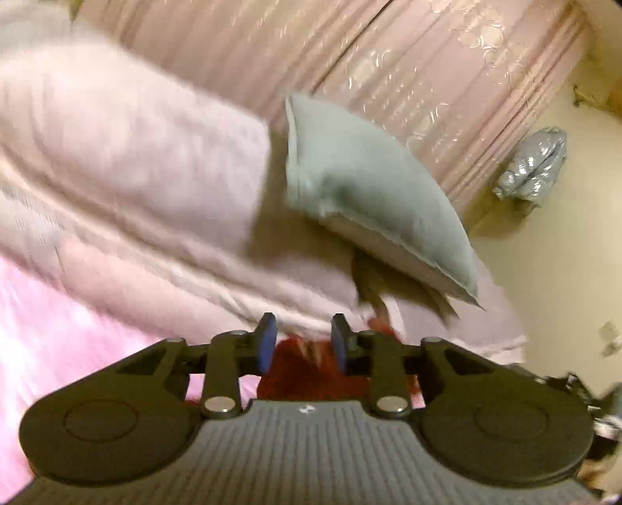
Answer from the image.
I'd like the distance from the camera to pixel (x=221, y=205). Use meters. No need to be exact.
approximately 0.33 m
Can you tell how far pixel (x=422, y=330) is from the camera? Use meters. No need to be exact.
approximately 0.48 m
Pixel (x=253, y=98) from pixel (x=473, y=125), distance? Use meters. No need to be exact.
approximately 1.26 m
So how far is pixel (x=221, y=205) from pixel (x=422, y=330)? Use meters. No need to be exact.
approximately 0.38 m
How big is the depth gap between pixel (x=253, y=98) and pixel (x=236, y=197)? Use meters. No need to be exact.
approximately 0.88 m
Estimate the distance between the camera and pixel (x=199, y=456). Use meters. No need to be exact.
approximately 0.05 m
In this picture, how far from the camera is pixel (x=473, y=125)? Use meters. No need to be exact.
approximately 1.48 m
Depth estimate for pixel (x=427, y=104), please. Use meters. No need to be exact.
approximately 1.37 m
